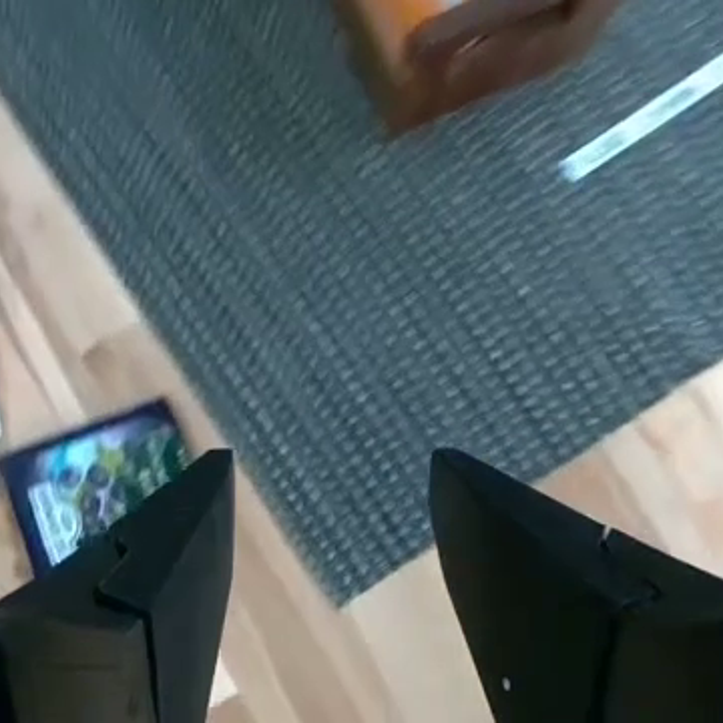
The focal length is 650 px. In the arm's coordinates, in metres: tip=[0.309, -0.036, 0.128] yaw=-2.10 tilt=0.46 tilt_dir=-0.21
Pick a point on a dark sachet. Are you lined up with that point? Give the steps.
Dark sachet: at (103, 478)
Spot straight below the gripper: (363, 439)
Offset right in the picture ~ -0.098 m
Offset up in the picture ~ -0.016 m
Picture right, in the arm's axes = (cos(yaw), sin(yaw)) = (cos(-2.10), sin(-2.10)) = (-0.505, -0.863)
Picture up, in the arm's axes = (-sin(yaw), cos(yaw)) = (0.863, -0.505)
Move = offset right * picture right + offset up * picture up = -0.098 * (-0.505, -0.863) + (-0.016) * (0.863, -0.505) = (0.036, 0.093) m
Goal = tip + move = (0.309, -0.036) + (0.036, 0.093) = (0.345, 0.057) m
Length of the move = sqrt(0.036**2 + 0.093**2) = 0.100 m
Lined up (within 0.02 m)? 0.100 >= 0.02, so no
